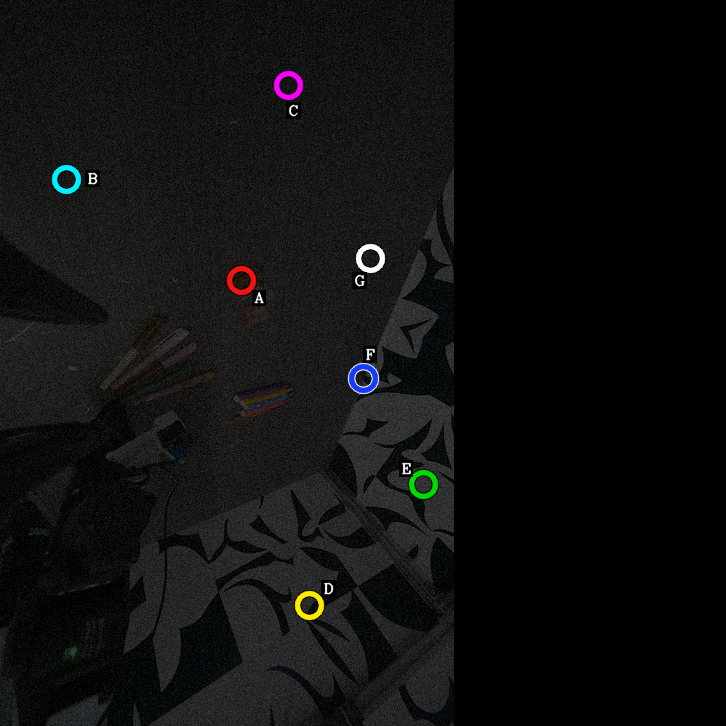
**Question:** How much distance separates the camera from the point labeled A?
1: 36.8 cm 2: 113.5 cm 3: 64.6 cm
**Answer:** 1: 36.8 cm

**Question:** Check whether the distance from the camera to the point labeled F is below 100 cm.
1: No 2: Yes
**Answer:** 2: Yes

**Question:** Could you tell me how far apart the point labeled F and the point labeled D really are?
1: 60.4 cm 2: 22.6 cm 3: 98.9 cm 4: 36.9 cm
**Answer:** 1: 60.4 cm

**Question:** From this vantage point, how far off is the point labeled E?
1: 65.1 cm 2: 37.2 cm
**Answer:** 1: 65.1 cm

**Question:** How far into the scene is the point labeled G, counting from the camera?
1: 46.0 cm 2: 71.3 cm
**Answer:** 1: 46.0 cm

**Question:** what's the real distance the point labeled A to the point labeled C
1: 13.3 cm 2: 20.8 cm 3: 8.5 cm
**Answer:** 2: 20.8 cm

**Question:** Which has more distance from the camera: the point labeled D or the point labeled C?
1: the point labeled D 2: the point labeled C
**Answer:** 1: the point labeled D

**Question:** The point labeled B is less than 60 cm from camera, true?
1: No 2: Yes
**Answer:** 2: Yes

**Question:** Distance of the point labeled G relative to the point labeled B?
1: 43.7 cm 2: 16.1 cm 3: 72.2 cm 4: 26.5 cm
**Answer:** 1: 43.7 cm

